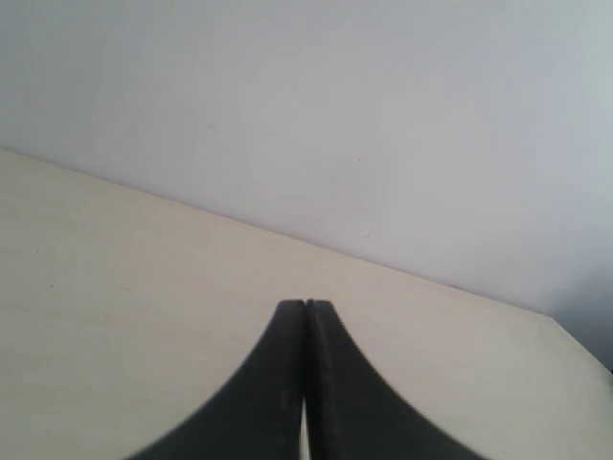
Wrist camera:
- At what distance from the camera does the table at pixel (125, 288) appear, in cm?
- Approx. 47.8 centimetres.
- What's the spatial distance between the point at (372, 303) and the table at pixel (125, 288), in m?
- Approx. 0.372 metres.
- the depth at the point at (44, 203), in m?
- Approx. 0.542 metres.
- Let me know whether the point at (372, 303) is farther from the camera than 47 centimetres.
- Yes.
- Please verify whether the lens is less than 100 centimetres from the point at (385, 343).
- Yes.
